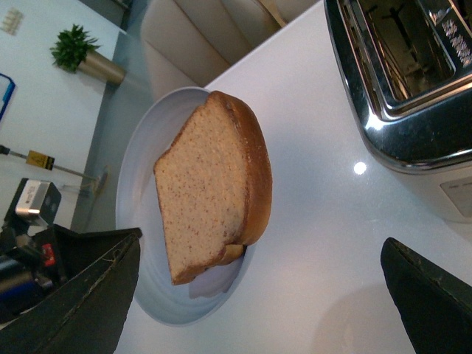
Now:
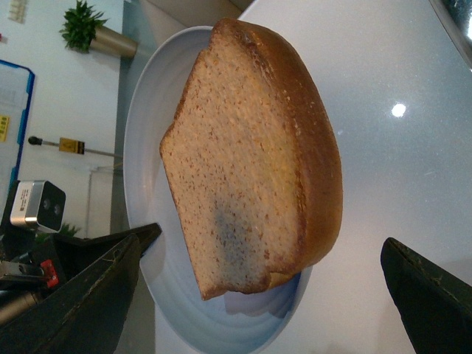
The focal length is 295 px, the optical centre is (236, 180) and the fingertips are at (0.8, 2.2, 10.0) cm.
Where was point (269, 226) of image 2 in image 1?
[228, 215]
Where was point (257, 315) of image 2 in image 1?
[213, 295]
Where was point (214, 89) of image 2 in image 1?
[205, 130]
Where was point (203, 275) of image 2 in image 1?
[176, 263]
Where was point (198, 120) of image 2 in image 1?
[190, 148]
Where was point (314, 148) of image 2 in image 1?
[257, 170]
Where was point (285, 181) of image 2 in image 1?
[240, 187]
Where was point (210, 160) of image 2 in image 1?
[195, 175]
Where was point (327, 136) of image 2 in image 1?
[266, 165]
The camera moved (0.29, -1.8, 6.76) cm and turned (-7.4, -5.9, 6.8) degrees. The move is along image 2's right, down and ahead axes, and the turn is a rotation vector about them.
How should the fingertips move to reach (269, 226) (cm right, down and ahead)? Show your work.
Match in image 1: (228, 215)
Lens distortion: small
With the camera's turn undone = (228, 215) rotated by (7.4, 5.9, -6.8) degrees = (260, 176)
Shift in y = 176 - 226 = -50 px
Pixels from centre = 176 - 180 = -4 px
Depth = (focal length * move down - pixels from centre * move ahead) / shift = (295 * (-1.8) - (-4) * 6.76) / (-50) = (-531 - (-27.04)) / (-50) = -503.96 / (-50) = 10.1 cm
Right of the camera = (x - centre x) * depth / focal length = (269 - 236) * 10.1 / 295 = 1.1 cm
Down from the camera = (y - centre y) * depth / focal length = (226 - 180) * 10.1 / 295 = 1.6 cm
Offset = (right, down, depth) - fingertips = (1.1, 1.6, 10.1) - (0.8, 2.2, 10.0) = (0.3, -0.6, 0.1) cm
Between the fingers? yes
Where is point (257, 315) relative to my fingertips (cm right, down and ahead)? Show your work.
Match in image 1: (213, 295)
Lens distortion: small
With the camera's turn undone = (213, 295) rotated by (7.4, 5.9, -6.8) degrees = (255, 253)
Shift in y = 253 - 315 = -62 px
Pixels from centre = 253 - 180 = 73 px
Depth = (focal length * move down - pixels from centre * move ahead) / shift = (295 * (-1.8) - 73 * 6.76) / (-62) = (-531 - 493.48) / (-62) = -1024.48 / (-62) = 16.5 cm
Right of the camera = (x - centre x) * depth / focal length = (257 - 236) * 16.5 / 295 = 1.2 cm
Down from the camera = (y - centre y) * depth / focal length = (315 - 180) * 16.5 / 295 = 7.6 cm
Offset = (right, down, depth) - fingertips = (1.2, 7.6, 16.5) - (0.8, 2.2, 10.0) = (0.4, 5.4, 6.5) cm
Between the fingers? no
